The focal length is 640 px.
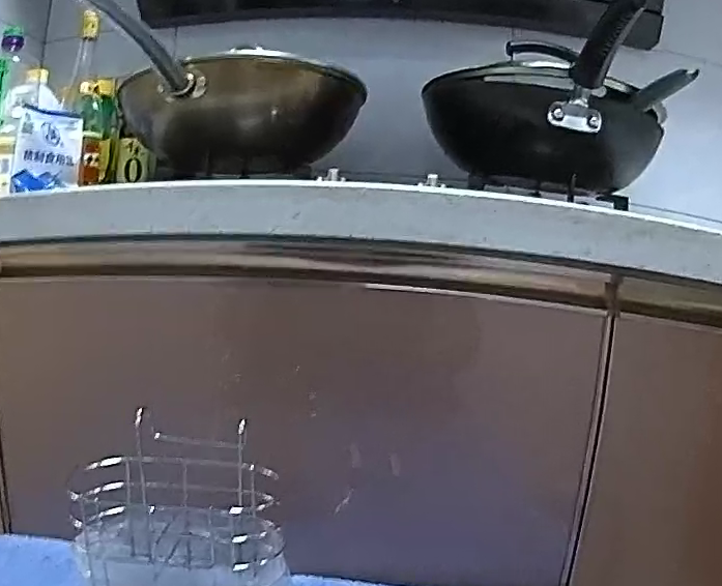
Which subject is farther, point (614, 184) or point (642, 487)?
point (614, 184)

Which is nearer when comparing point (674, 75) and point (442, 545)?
point (442, 545)

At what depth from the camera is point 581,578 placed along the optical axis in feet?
1.666

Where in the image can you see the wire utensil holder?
(179, 575)

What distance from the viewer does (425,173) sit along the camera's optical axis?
106.6 centimetres

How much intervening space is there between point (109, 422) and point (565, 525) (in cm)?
41.8

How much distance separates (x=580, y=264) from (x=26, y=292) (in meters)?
0.486

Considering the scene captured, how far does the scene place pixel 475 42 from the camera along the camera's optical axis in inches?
41.10

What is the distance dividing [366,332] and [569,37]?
79.7cm

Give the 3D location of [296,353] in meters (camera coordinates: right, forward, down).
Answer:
(-0.052, 0.519, 0.049)

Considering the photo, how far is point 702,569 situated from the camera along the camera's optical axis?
49.7 centimetres

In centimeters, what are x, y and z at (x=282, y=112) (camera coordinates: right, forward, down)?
(-9.0, 74.1, -21.9)

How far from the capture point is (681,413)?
1.623 ft

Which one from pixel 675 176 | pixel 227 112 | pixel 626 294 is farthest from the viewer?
pixel 675 176

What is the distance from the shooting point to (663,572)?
501 mm

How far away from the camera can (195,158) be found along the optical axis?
796 mm

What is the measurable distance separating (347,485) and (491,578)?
0.156 m

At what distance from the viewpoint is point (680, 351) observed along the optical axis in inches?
19.38
